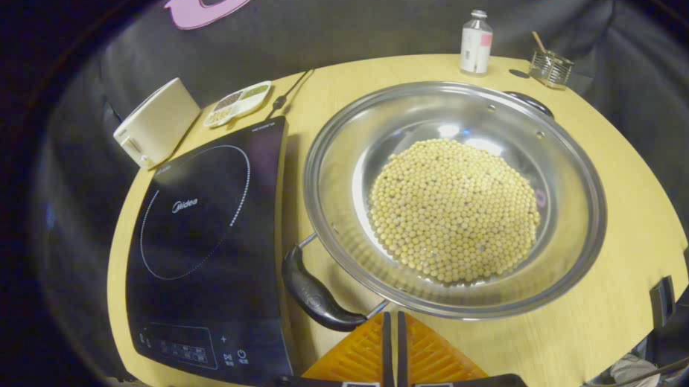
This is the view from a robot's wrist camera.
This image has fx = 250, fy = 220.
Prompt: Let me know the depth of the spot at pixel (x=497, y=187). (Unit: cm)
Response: 23.0

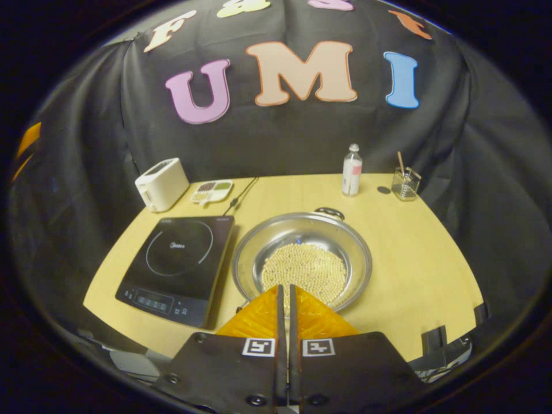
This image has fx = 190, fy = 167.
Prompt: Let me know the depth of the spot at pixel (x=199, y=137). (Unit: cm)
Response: 65.5

